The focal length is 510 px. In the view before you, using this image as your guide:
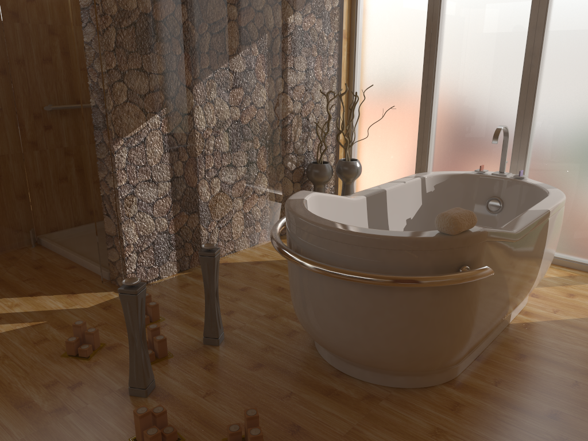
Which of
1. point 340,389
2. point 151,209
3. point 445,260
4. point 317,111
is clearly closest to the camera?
point 445,260

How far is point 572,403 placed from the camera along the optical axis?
1965mm

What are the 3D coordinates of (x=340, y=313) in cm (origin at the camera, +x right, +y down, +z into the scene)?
(17, 35, 190)

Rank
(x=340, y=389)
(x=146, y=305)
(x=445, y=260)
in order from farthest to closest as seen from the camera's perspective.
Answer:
1. (x=146, y=305)
2. (x=340, y=389)
3. (x=445, y=260)

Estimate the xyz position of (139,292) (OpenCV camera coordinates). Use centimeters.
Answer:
(-57, 27, 188)

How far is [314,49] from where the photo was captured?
367cm

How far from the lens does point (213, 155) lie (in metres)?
3.14

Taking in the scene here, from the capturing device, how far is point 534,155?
3301 millimetres

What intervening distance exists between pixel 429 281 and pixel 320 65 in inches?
97.2

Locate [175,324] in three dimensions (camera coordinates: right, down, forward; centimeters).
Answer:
(-59, 52, 255)

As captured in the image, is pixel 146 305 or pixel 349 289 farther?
pixel 146 305

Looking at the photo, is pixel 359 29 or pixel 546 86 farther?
pixel 359 29

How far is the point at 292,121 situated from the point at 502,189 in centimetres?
148

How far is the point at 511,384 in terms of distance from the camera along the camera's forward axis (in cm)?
208

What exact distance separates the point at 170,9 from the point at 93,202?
114cm

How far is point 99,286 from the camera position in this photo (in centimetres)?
296

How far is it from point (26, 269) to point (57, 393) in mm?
1470

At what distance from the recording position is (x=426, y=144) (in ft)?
12.2

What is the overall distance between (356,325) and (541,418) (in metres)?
0.77

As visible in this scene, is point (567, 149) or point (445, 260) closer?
point (445, 260)

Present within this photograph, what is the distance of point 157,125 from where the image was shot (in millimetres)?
2802

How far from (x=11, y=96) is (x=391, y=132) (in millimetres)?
2675

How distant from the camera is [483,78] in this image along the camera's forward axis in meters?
3.40
